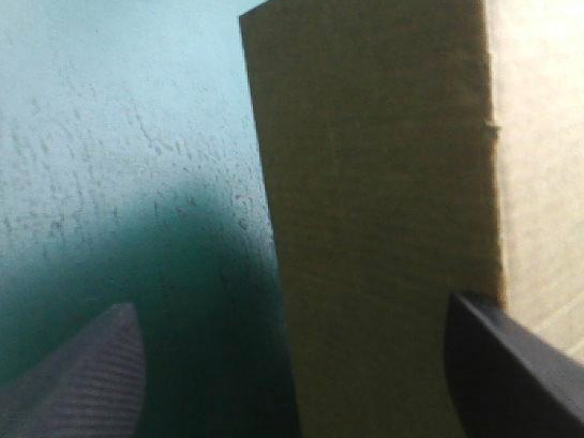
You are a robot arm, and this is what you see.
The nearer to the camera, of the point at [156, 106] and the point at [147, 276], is the point at [147, 276].
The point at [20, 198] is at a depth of 12 inches.
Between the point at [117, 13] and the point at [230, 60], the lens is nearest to the point at [117, 13].
